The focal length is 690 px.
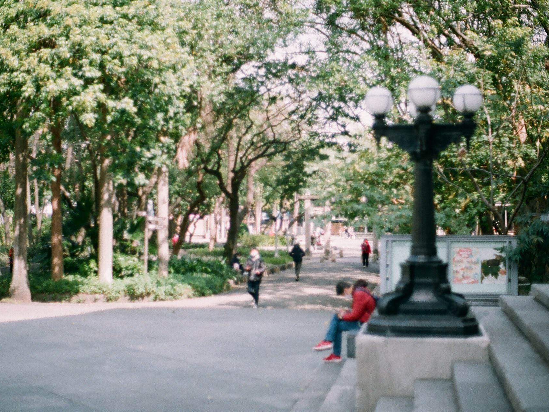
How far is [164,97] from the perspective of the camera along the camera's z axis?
1874cm

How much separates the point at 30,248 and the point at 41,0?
17644 millimetres

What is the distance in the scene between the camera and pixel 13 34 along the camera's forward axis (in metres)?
16.8

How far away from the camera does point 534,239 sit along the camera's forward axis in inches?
608

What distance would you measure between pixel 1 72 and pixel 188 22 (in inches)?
228

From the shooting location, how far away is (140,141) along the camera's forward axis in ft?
63.4

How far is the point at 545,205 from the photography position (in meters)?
18.1

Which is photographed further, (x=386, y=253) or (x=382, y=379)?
(x=386, y=253)

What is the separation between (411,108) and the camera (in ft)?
30.8

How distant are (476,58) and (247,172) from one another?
18.2 meters

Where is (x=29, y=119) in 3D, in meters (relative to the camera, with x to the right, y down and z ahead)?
(-6.39, -2.25, 17.95)

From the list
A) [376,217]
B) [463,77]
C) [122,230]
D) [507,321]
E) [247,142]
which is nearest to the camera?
[507,321]

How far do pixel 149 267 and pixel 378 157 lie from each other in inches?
390

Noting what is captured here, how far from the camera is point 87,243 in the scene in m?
25.0

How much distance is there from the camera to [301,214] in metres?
49.5

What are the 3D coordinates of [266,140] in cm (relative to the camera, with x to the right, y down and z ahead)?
(-37, -298, 3130)

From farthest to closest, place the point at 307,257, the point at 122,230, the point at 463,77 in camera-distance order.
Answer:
the point at 307,257 > the point at 122,230 > the point at 463,77

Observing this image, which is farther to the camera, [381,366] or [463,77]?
[463,77]

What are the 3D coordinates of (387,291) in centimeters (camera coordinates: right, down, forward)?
(281, 212, 1713)

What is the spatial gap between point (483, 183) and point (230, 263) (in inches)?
533

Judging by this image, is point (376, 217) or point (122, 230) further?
point (122, 230)

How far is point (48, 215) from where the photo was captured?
72.0m

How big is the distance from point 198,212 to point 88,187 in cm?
714
